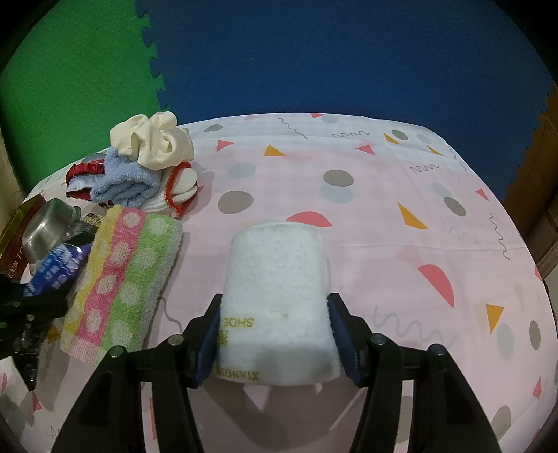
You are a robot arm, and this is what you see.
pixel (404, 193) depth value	183 mm
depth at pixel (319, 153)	234 mm
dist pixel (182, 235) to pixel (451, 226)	245 mm
